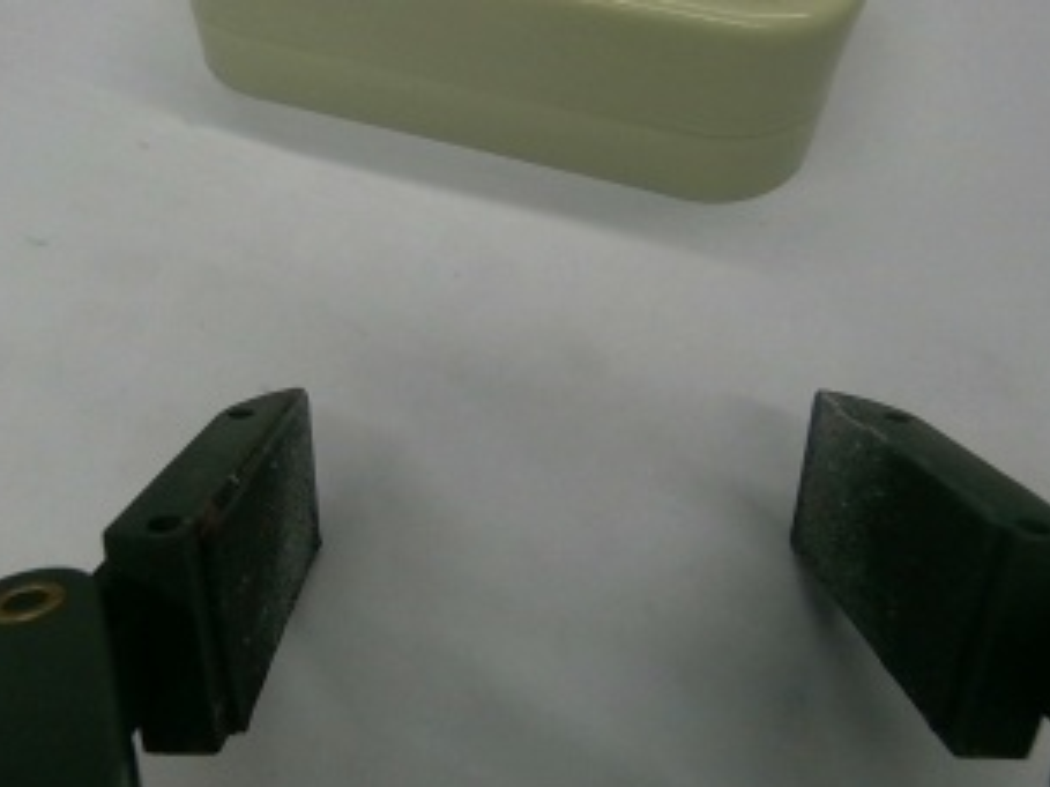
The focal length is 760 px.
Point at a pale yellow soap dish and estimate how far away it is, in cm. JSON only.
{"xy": [649, 95], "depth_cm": 12.1}
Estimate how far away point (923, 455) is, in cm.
7.3
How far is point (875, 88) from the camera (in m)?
0.150
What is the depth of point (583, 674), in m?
0.096
